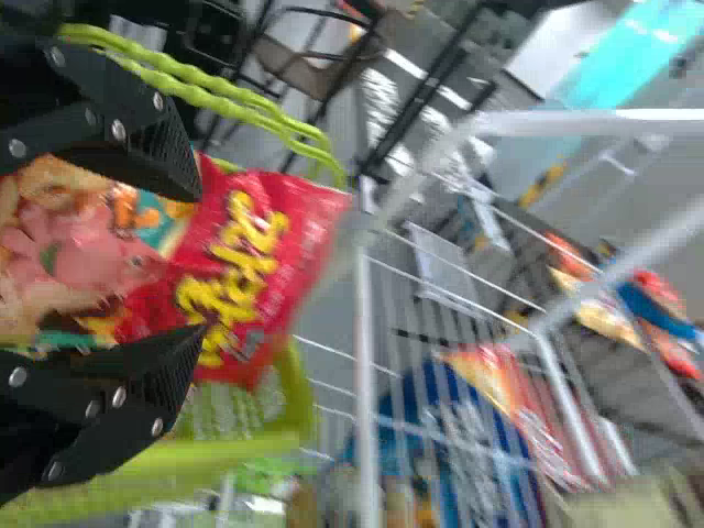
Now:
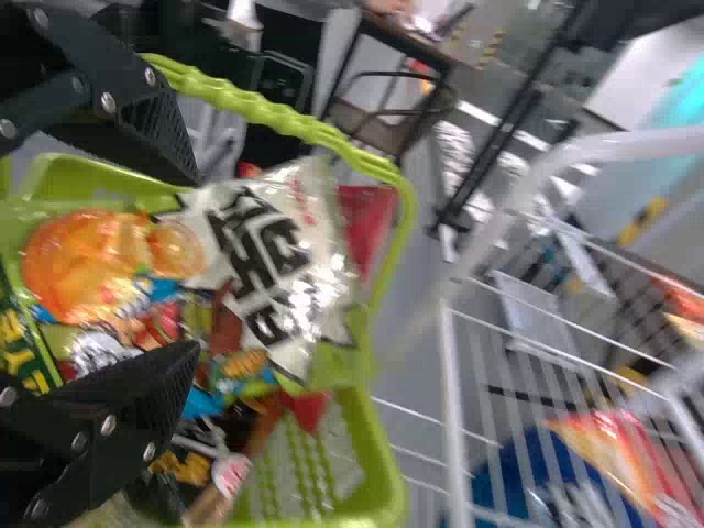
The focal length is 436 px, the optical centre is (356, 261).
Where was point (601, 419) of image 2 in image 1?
[485, 352]
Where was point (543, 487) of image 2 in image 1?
[434, 405]
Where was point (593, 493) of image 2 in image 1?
[472, 408]
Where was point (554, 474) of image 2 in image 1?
[444, 395]
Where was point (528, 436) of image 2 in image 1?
[426, 367]
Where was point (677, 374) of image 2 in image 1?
[546, 316]
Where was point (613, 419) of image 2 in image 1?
[494, 352]
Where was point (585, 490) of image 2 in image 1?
[466, 406]
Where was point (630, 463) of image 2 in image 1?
[503, 386]
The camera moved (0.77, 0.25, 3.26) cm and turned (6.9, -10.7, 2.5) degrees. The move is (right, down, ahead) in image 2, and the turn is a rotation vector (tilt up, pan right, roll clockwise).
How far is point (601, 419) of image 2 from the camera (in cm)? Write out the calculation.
In image 1: (485, 352)
Lens distortion: small
Corrected for the turn = (485, 352) rotated by (-6.9, 10.7, -2.5) degrees = (592, 410)
Shift in x = 592 - 601 = -9 px, too small to triangulate
Depth: about 37.5 cm
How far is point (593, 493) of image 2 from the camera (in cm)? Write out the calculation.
In image 1: (472, 408)
Lens distortion: small
Corrected for the turn = (472, 408) rotated by (-6.9, 10.7, -2.5) degrees = (582, 475)
Shift in y = 475 - 493 = -18 px
Pixels from centre = 475 - 261 = 214 px
Depth = (focal length * move down - pixels from centre * move ahead) / shift = (436 * 0.25 - 214 * 3.26) / (-18) = (109 - 697.64) / (-18) = -588.64 / (-18) = 32.7 cm
